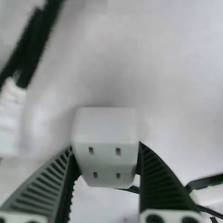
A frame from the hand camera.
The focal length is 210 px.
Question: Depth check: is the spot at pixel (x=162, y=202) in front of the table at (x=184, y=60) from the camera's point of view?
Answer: yes

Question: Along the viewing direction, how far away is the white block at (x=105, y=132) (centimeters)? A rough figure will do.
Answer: About 9 cm.

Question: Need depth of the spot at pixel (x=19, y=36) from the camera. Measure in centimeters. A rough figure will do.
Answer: Depth: 8 cm.

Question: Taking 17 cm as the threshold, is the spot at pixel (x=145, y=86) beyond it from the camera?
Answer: no

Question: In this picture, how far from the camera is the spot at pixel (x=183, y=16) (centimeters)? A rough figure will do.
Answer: 9 cm, roughly.

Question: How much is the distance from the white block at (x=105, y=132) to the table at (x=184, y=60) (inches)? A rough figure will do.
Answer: Approximately 2 in.

